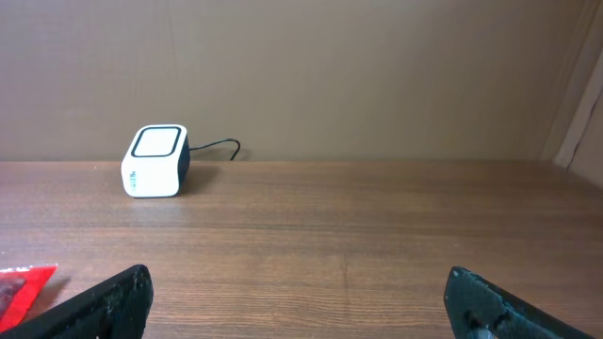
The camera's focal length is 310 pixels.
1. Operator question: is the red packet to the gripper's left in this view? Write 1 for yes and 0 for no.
1
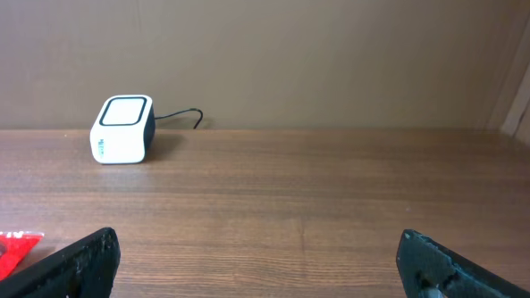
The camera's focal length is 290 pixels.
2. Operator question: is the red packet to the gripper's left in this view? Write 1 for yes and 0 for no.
1
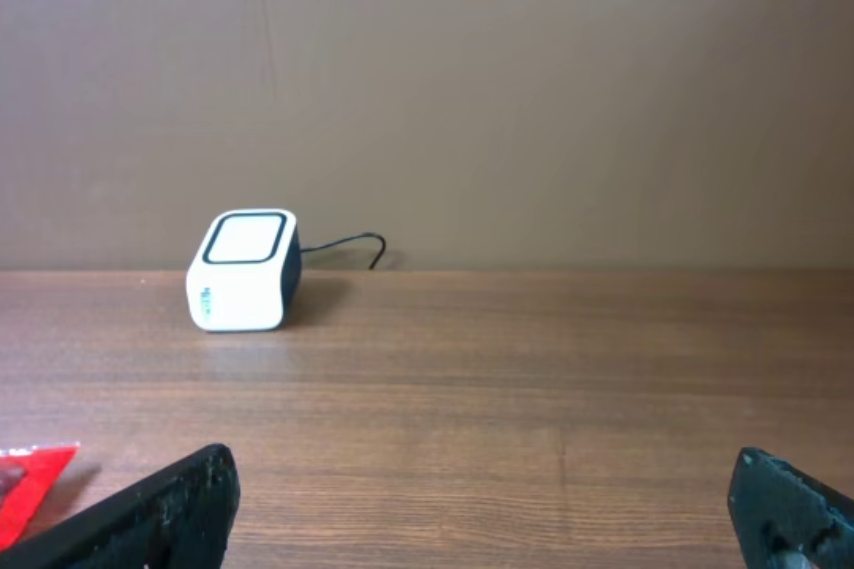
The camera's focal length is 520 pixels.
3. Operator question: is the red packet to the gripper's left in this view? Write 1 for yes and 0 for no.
1
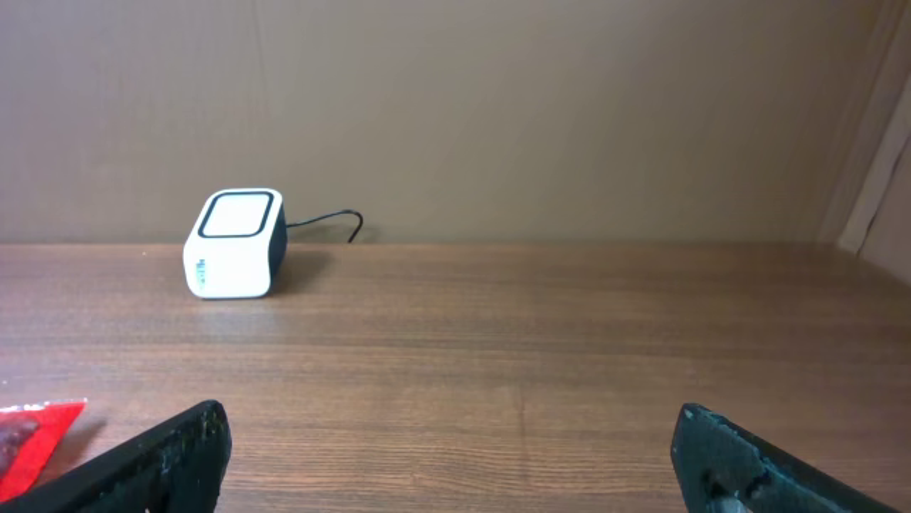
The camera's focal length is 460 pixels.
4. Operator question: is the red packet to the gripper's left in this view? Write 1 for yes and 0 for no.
1
